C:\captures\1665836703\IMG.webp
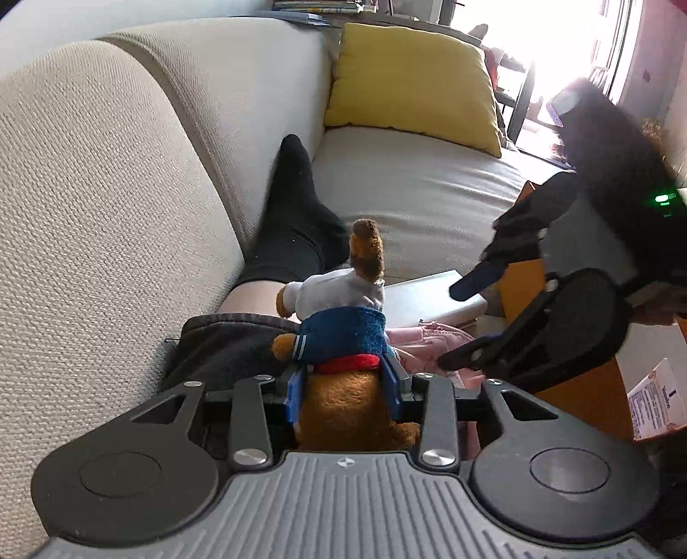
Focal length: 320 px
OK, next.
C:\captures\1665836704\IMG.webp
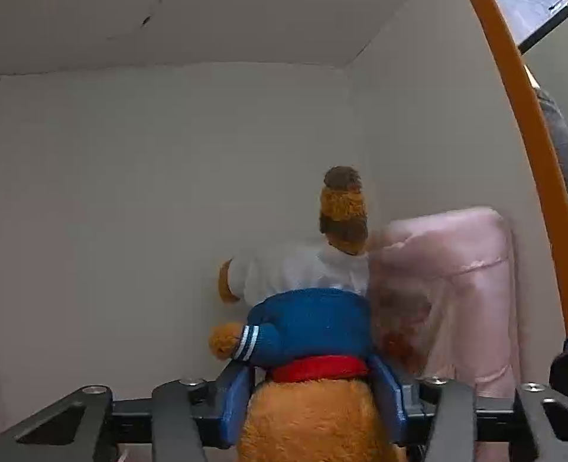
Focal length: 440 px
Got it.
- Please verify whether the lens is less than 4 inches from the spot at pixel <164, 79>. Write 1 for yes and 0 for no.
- 0
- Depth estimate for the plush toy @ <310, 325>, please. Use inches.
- 5 inches
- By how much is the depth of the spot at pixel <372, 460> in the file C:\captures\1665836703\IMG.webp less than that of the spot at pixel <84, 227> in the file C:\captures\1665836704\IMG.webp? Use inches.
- 5 inches
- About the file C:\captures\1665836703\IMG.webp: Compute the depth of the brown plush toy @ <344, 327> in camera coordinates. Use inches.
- 5 inches
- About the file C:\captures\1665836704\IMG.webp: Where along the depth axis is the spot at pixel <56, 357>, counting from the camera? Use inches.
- 6 inches
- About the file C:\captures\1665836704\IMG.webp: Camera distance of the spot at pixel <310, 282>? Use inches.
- 5 inches
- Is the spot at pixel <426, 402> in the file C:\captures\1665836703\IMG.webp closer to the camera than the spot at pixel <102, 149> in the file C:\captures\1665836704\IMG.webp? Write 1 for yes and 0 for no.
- 1
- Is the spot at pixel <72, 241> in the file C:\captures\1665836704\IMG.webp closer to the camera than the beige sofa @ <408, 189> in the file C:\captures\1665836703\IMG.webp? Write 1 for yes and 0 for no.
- 1
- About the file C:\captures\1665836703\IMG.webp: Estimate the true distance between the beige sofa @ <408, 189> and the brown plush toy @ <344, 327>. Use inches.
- 15 inches
